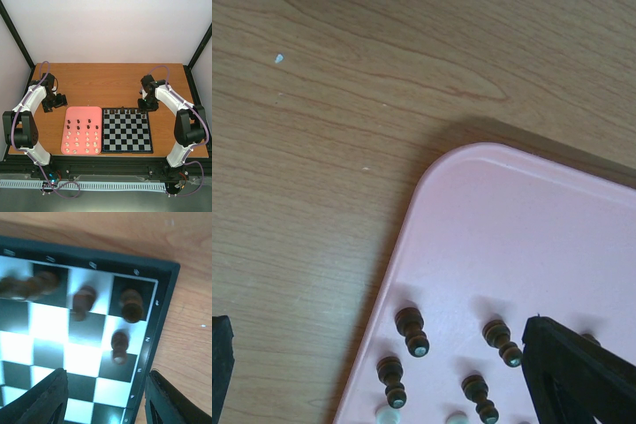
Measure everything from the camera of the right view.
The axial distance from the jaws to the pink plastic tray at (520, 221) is 3.9 inches.
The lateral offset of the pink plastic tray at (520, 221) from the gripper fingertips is 3.1 inches right.
